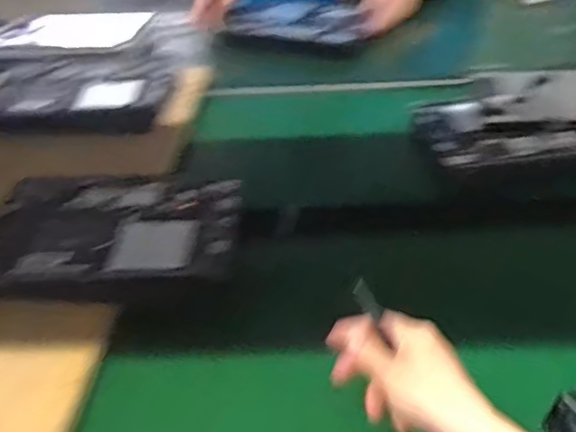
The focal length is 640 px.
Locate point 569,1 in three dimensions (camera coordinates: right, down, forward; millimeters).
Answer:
(564, -431, 1275)

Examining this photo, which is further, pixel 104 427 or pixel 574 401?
pixel 104 427

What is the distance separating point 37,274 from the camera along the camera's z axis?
2.127 ft

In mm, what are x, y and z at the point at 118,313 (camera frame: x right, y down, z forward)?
(-170, 97, 649)

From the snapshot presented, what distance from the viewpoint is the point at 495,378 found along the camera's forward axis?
0.58 m

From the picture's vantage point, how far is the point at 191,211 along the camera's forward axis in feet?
2.31

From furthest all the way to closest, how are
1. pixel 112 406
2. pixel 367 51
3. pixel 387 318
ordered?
pixel 367 51, pixel 112 406, pixel 387 318

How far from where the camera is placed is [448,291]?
0.79 meters

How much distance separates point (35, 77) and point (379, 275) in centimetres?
65.5

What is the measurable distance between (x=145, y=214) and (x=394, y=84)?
508 millimetres

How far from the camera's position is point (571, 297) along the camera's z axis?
0.81 metres

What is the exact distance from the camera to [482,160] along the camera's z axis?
2.510ft

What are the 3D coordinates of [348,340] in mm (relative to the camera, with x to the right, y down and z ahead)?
(43, 89, 460)

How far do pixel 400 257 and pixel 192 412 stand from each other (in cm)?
29.9

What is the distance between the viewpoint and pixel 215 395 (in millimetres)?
679

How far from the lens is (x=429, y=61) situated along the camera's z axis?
135.5 cm

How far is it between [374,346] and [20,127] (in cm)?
69.6

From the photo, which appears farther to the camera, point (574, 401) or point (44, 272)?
point (44, 272)

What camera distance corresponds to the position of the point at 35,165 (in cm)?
91.7

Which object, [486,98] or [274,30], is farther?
[274,30]

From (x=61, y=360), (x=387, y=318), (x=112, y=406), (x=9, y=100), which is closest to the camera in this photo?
(x=387, y=318)

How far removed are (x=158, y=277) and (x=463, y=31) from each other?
37.57 inches
